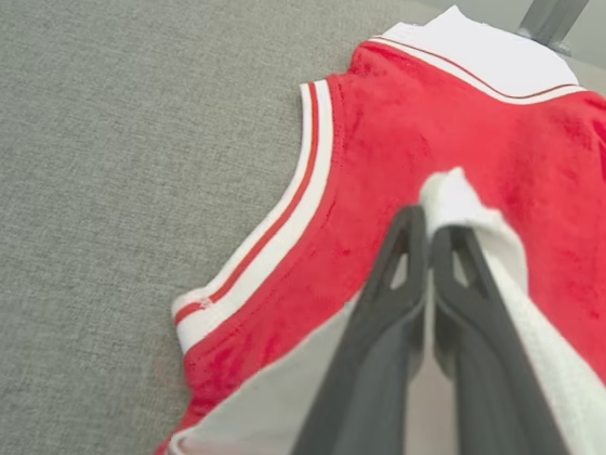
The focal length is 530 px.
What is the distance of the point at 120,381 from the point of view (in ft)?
0.61

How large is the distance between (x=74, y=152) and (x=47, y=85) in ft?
0.14

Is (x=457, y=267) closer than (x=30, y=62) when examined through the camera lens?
Yes

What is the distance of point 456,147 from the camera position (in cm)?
27.0

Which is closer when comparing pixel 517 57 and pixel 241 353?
pixel 241 353

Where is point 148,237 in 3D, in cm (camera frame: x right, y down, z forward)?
(-5.8, 0.3, 21.7)

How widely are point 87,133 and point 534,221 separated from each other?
20.6 cm

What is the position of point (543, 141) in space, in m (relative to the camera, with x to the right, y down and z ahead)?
(0.136, -0.049, 0.276)

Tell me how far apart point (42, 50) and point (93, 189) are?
8.8 cm

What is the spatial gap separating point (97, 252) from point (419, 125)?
0.528 ft

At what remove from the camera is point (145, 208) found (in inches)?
8.82

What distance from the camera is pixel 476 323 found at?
7.2cm

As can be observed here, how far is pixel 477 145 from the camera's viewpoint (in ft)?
0.91

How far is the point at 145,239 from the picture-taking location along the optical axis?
0.710ft

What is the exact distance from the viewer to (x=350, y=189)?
238 mm

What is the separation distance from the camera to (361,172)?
0.24 meters

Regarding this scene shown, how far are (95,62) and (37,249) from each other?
0.10 m

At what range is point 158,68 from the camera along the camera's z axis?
272mm

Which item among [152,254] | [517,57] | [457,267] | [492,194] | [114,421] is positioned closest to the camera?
[457,267]

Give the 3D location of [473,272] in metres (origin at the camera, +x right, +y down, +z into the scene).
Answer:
(0.027, 0.007, 0.082)

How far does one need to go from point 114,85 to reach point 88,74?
0.042 feet

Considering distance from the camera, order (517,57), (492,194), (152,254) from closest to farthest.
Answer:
(152,254) → (492,194) → (517,57)

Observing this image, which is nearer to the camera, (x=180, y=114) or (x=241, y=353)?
(x=241, y=353)
